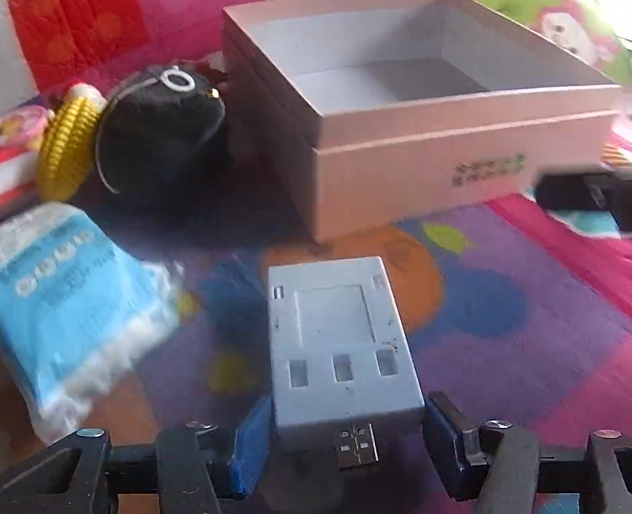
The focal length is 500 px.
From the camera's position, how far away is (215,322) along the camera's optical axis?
207 mm

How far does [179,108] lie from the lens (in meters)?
0.220

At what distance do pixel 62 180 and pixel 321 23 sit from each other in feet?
0.792

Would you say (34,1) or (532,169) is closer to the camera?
(532,169)

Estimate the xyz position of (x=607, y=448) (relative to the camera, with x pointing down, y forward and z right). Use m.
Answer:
(0.038, 0.081, 0.058)

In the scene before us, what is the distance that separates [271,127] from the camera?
26.9 cm

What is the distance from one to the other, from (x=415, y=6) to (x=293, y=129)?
0.236 m

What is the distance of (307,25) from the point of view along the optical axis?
1.203 feet

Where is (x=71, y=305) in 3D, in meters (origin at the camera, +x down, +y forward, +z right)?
(0.016, 0.157, -0.085)

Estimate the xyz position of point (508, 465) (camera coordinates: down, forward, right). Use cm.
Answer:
(3.8, 8.1, 3.5)

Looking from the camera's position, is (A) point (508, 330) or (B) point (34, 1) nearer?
(A) point (508, 330)

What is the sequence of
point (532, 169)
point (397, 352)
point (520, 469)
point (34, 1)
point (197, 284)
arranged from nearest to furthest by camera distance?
point (520, 469)
point (397, 352)
point (197, 284)
point (532, 169)
point (34, 1)

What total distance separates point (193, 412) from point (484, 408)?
10.8 cm

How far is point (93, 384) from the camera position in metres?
0.155

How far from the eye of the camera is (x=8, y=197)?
241mm

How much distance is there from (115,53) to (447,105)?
274 mm

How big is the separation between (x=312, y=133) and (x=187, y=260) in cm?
8.5

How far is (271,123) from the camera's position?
26.6cm

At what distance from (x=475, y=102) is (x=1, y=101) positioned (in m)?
0.349

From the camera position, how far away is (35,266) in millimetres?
168

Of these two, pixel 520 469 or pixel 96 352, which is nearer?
pixel 520 469

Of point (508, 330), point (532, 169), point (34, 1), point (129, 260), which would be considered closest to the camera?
point (129, 260)

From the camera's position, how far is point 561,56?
0.288 meters
